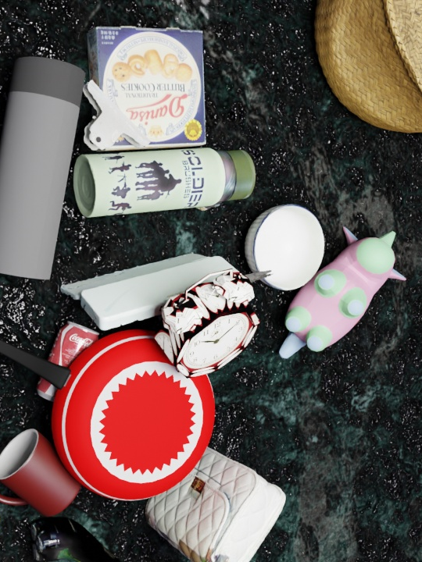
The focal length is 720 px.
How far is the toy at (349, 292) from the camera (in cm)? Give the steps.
Edges: (374, 236), (286, 358)
True size ≈ 21.7 cm
Size in the image = sqrt((374 - 286)^2 + (358 - 236)^2) = 150 px
Depth = focal length * true size / size in the image = 720 * 21.7 / 150 = 104.2 cm
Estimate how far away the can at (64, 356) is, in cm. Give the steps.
Edges: (87, 327), (37, 394)
True size ≈ 10.4 cm
Size in the image = sqrt((87 - 37)^2 + (394 - 327)^2) = 84 px
Depth = focal length * true size / size in the image = 720 * 10.4 / 84 = 89.1 cm
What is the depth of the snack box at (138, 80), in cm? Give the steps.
Edges: (143, 27), (143, 148)
True size ≈ 15.1 cm
Size in the image = 148 - 27 = 121 px
Depth = focal length * true size / size in the image = 720 * 15.1 / 121 = 89.9 cm
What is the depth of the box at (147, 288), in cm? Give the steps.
Edges: (81, 305), (233, 266)
True size ≈ 19.4 cm
Size in the image = sqrt((233 - 81)^2 + (305 - 266)^2) = 157 px
Depth = focal length * true size / size in the image = 720 * 19.4 / 157 = 89.0 cm
